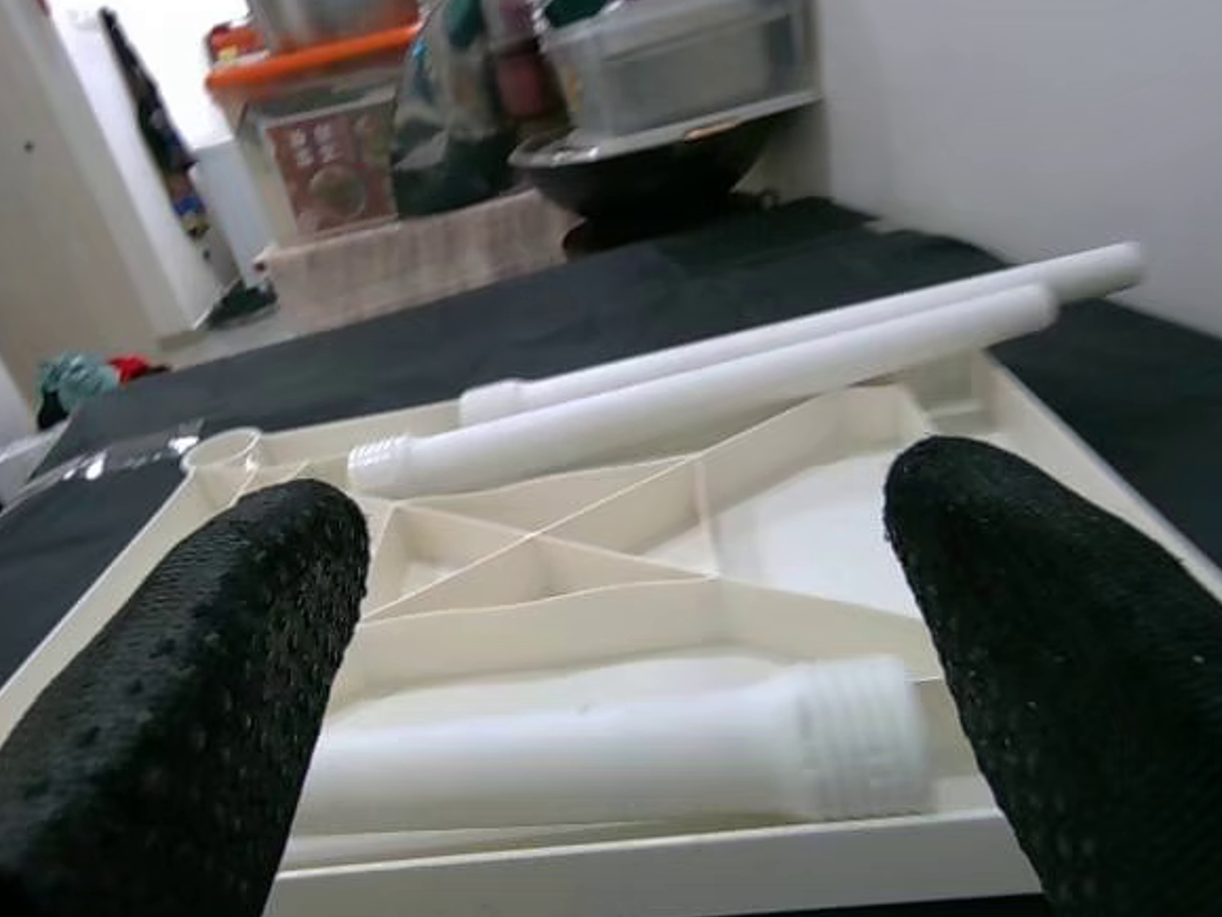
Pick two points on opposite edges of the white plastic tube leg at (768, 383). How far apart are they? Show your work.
Actual size: about 36.9 cm
Opposite edges: (352, 484), (1056, 314)
Size in pixels = sqrt((1056 - 352)^2 + (484 - 314)^2) = 724 px
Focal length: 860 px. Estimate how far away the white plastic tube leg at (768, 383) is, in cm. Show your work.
Depth = focal length * actual size / size in pixels = 860 * 36.9 / 724 = 43.8 cm
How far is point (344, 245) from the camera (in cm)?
124.4
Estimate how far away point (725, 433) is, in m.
0.441
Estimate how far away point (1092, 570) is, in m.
0.069
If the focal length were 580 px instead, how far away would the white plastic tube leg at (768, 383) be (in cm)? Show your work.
Depth = focal length * actual size / size in pixels = 580 * 36.9 / 724 = 29.6 cm
